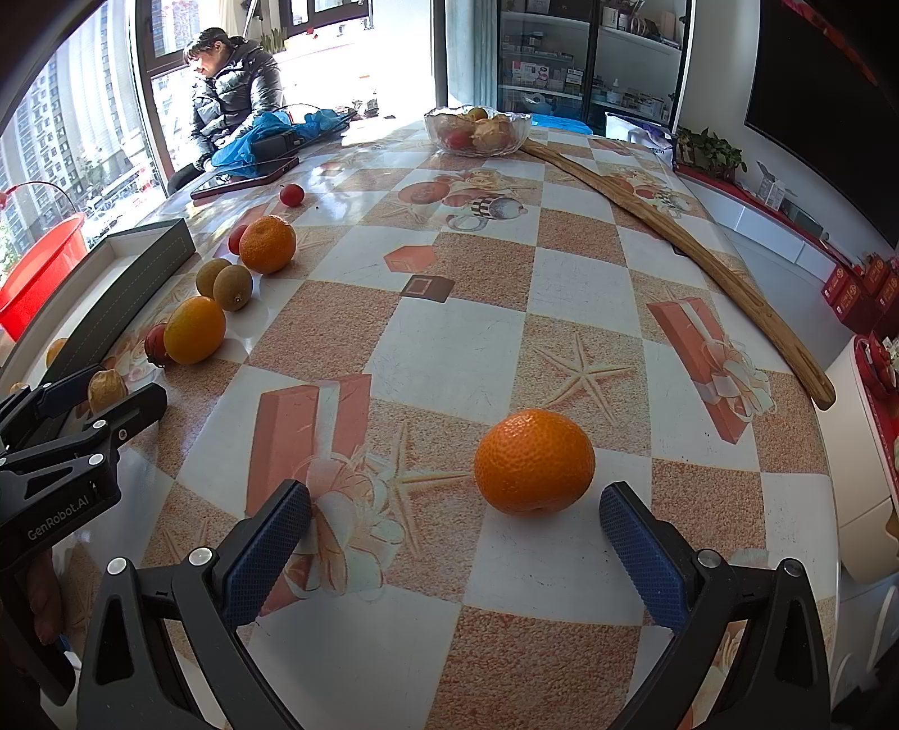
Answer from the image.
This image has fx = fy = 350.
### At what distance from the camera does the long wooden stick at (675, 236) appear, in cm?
About 20.6 cm

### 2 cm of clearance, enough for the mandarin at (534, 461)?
No

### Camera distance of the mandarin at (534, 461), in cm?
About 8.7 cm

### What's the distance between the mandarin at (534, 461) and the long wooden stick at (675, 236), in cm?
About 23.0 cm

